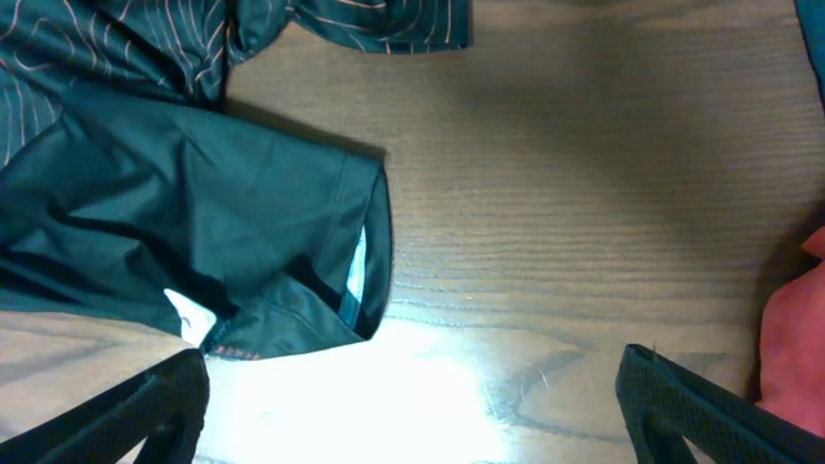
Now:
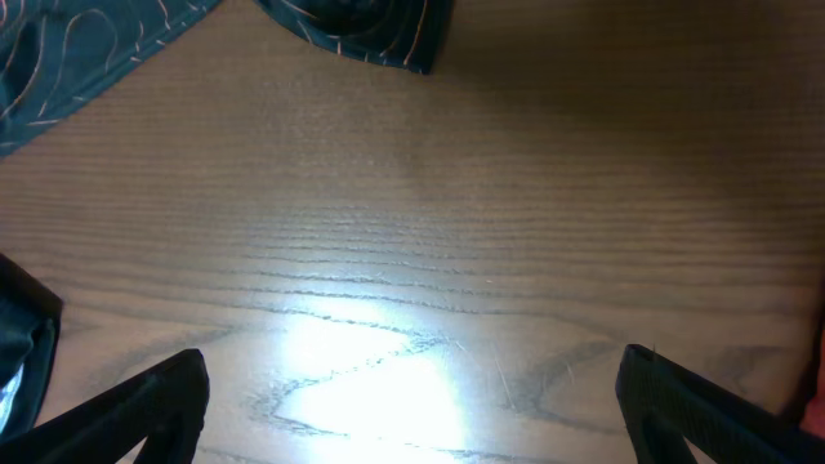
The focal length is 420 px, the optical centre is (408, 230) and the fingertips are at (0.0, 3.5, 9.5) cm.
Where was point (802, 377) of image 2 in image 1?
[748, 379]
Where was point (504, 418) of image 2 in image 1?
[488, 424]
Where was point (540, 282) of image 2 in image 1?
[514, 298]
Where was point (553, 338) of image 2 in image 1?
[528, 348]
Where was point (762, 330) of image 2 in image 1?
[709, 338]
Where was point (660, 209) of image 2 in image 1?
[613, 233]
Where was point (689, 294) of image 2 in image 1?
[643, 307]
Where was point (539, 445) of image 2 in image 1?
[520, 450]
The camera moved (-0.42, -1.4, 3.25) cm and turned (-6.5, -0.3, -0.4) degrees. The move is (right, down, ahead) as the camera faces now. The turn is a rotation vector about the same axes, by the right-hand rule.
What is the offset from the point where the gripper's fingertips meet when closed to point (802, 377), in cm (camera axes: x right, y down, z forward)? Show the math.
Same point in image 1: (748, 379)
Lens distortion: small
Without the rotation = (748, 379) rotated by (6.5, 0.3, 0.4) degrees = (739, 330)
Parallax in x = 739 − 802 = -63 px
Pixels from centre = 739 − 408 = 331 px
Depth = (focal length × move right − pixels from centre × move ahead) / parallax = (420 × (-0.42) − 331 × 3.25) / (-63) = (-176.4 − 1075.75) / (-63) = -1252.15 / (-63) = 19.9 cm
Right of the camera ≈ 18.9 cm
Down from the camera ≈ 7.1 cm
Offset = (right, down, depth) − fingertips = (18.9, 7.1, 19.9) − (0.0, 3.5, 9.5) = (18.9, 3.6, 10.4) cm
Would closing now pinch that exact spot? no
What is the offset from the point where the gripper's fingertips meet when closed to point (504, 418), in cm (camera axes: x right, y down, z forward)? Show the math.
Same point in image 1: (488, 424)
Lens distortion: small
Without the rotation = (488, 424) rotated by (6.5, 0.3, 0.4) degrees = (486, 370)
Parallax in y = 370 − 418 = -48 px
Pixels from centre = 370 − 230 = 140 px
Depth = (focal length × move down − pixels from centre × move ahead) / parallax = (420 × (-1.4) − 140 × 3.25) / (-48) = (-588 − 455) / (-48) = -1043 / (-48) = 21.7 cm
Right of the camera = (x − centre x) × depth / focal length = (504 − 408) × 21.7 / 420 = 5.0 cm
Down from the camera = (y − centre y) × depth / focal length = (418 − 230) × 21.7 / 420 = 9.7 cm
Offset = (right, down, depth) − fingertips = (5.0, 9.7, 21.7) − (0.0, 3.5, 9.5) = (5.0, 6.2, 12.2) cm
Would closing now pinch that exact spot? no
